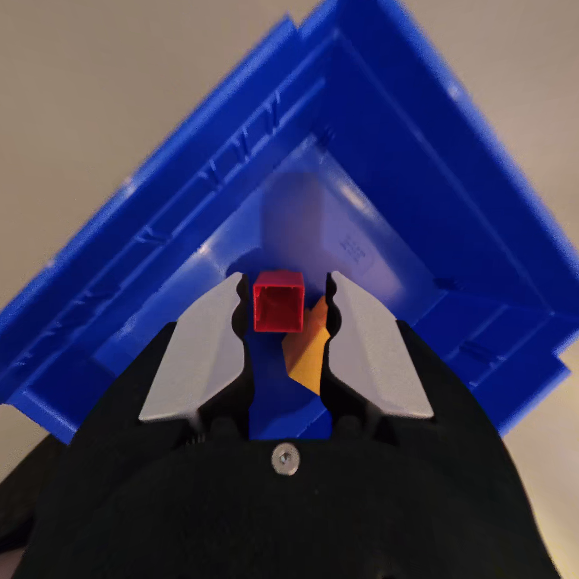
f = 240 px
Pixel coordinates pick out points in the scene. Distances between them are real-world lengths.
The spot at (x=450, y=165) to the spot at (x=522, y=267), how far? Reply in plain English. Approximately 0.075 m.
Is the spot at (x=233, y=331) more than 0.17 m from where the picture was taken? no
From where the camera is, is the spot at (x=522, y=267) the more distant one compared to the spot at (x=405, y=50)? yes
